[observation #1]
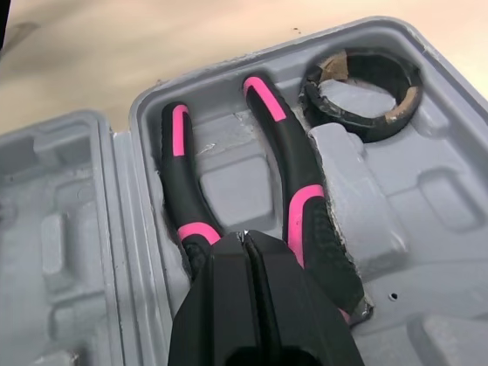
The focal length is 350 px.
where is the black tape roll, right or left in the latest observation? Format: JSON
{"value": "right"}
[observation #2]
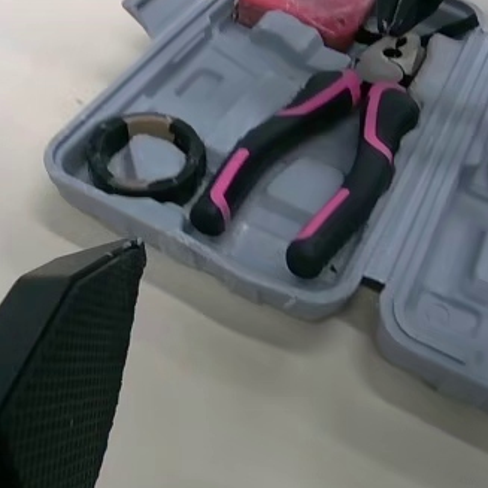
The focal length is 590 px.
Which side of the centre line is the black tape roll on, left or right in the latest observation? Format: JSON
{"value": "left"}
